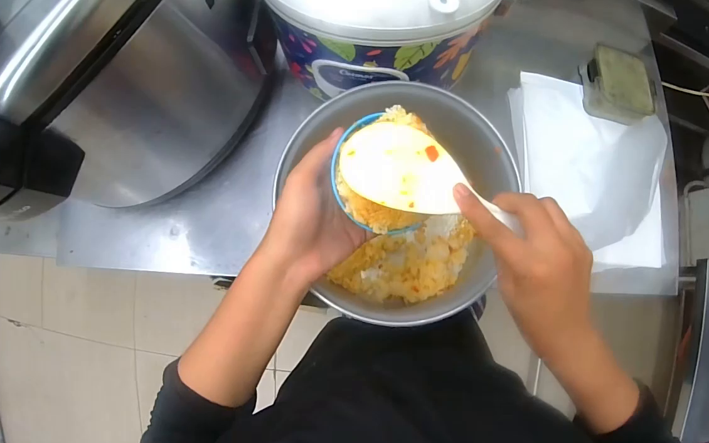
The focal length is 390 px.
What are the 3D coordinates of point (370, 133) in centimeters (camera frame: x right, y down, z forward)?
(1.1, -6.2, 26.9)

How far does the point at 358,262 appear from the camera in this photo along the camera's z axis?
17.81 inches

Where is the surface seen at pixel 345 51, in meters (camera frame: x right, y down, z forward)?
(-0.010, -0.156, 0.329)

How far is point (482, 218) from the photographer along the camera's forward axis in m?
0.248

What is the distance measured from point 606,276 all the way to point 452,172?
37.8 centimetres

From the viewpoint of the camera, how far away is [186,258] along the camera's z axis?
476 mm

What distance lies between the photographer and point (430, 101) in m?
0.377

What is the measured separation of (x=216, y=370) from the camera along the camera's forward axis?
0.904ft

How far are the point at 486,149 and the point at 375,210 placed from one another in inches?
6.47

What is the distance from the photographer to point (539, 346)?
0.793ft

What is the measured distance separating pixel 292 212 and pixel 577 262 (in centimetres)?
20.0

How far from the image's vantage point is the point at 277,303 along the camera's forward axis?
28.2 cm

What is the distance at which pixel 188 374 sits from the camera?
0.913 feet

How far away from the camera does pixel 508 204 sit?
0.259 metres

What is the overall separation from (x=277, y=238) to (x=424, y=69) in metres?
0.229

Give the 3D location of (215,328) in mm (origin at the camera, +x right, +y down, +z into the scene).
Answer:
(-110, 81, 280)

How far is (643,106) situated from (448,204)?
42.5cm
